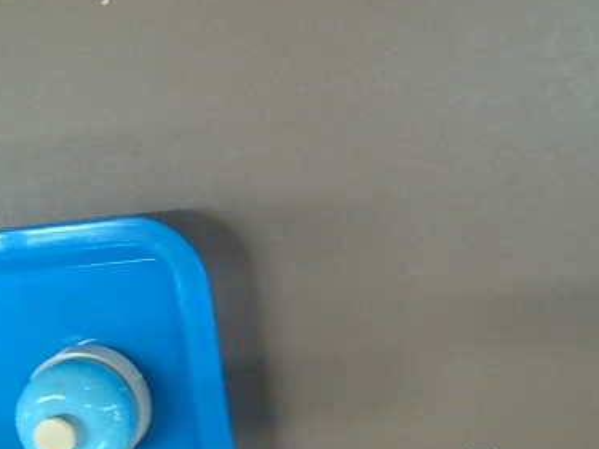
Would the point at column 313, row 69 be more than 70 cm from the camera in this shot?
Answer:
nope
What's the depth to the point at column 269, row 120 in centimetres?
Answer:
30.3 cm
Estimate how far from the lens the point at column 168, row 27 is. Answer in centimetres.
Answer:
30.5 cm
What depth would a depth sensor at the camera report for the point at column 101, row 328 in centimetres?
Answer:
32.4 cm
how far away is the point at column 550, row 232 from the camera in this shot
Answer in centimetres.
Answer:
29.1 cm
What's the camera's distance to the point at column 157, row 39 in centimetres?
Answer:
30.6 cm
